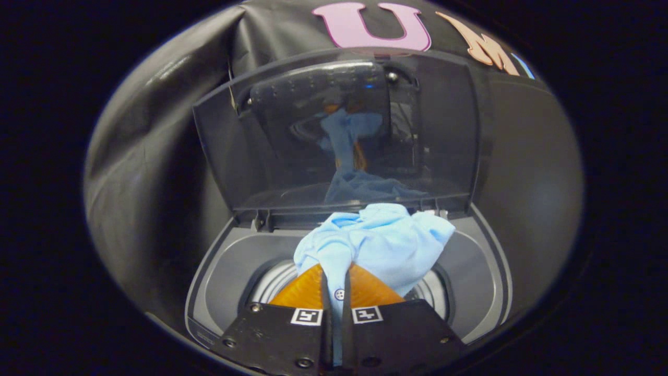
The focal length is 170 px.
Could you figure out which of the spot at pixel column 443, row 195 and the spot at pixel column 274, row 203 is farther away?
the spot at pixel column 274, row 203
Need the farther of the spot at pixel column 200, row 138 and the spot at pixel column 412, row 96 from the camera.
the spot at pixel column 200, row 138
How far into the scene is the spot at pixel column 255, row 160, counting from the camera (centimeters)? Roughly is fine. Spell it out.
nineteen centimetres
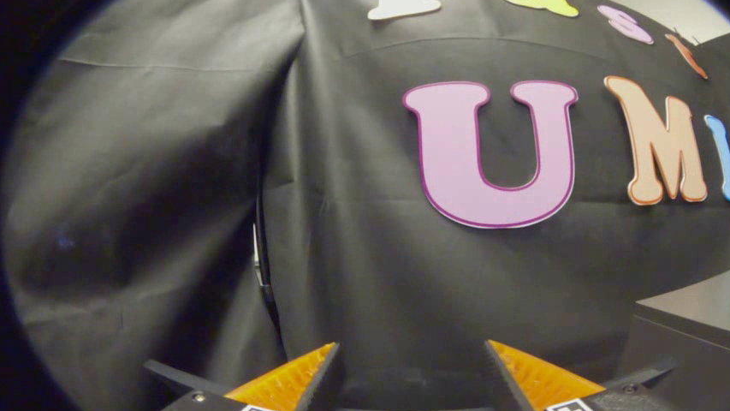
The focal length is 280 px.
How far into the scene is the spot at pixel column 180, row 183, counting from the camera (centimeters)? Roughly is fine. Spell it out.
thirty centimetres
